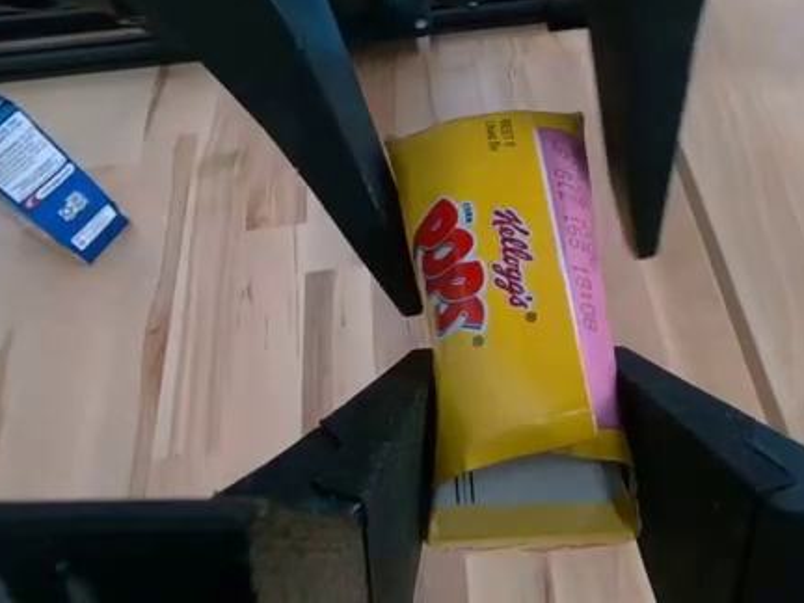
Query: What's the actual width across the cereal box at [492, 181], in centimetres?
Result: Around 2.7 cm.
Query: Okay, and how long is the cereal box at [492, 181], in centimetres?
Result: Around 7.2 cm.
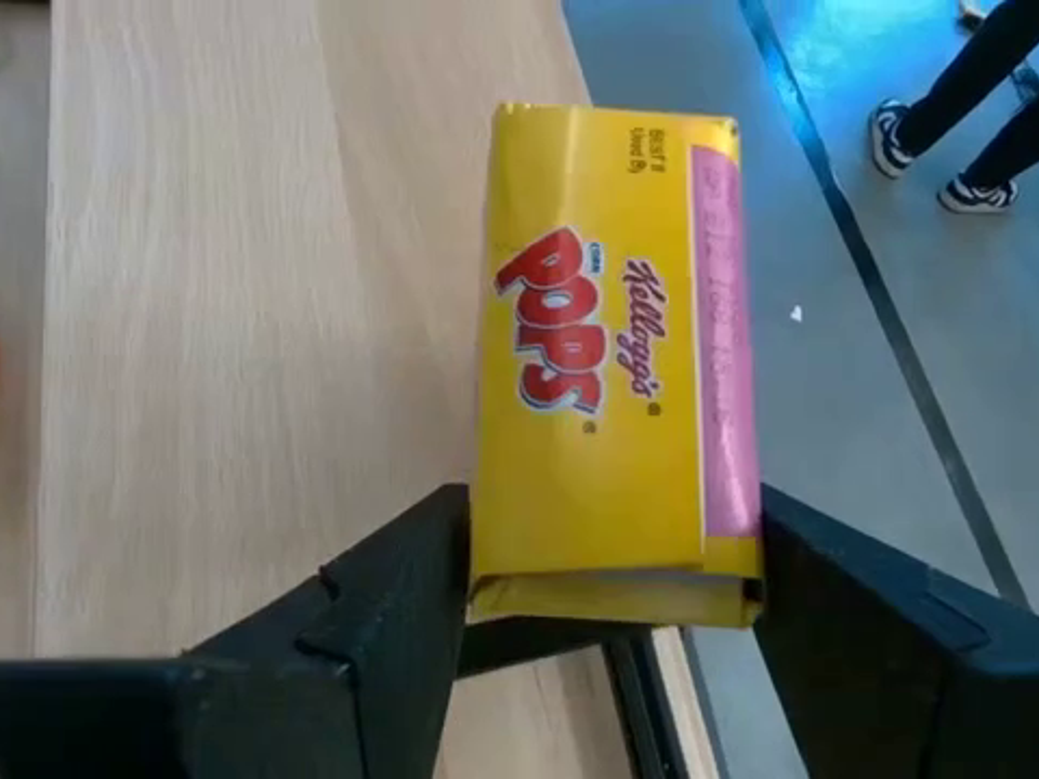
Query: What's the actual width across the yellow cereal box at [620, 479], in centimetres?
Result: Around 3.7 cm.
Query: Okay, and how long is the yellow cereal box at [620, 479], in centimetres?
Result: Around 7.1 cm.
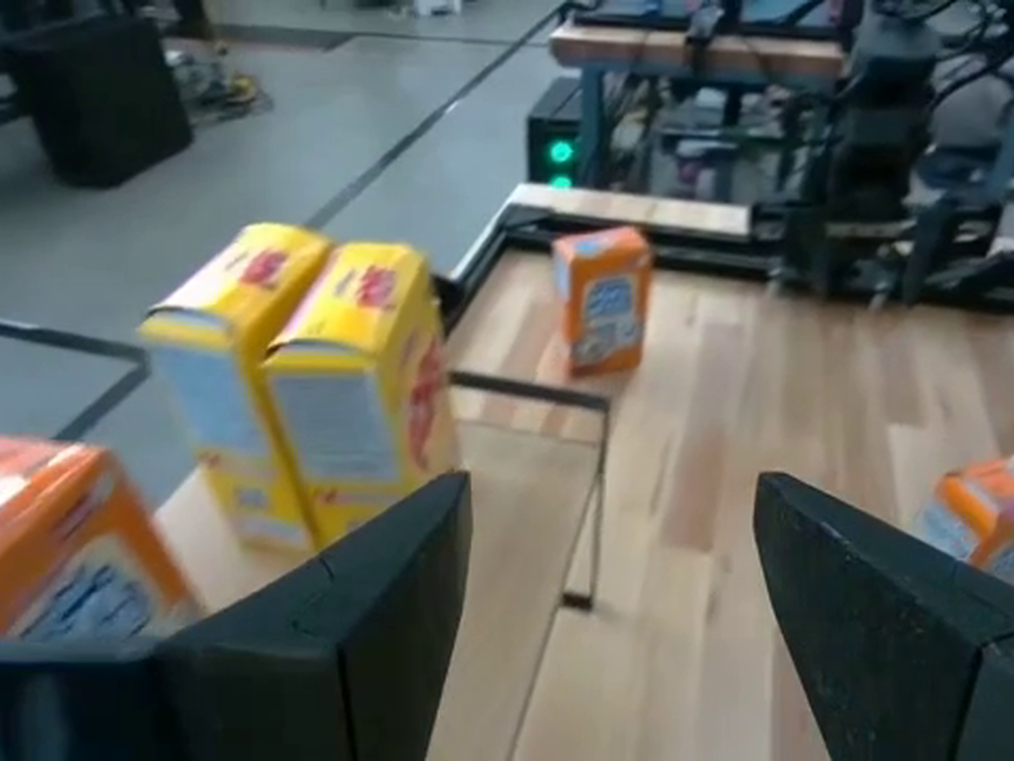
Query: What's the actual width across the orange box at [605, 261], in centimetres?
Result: Around 7.9 cm.
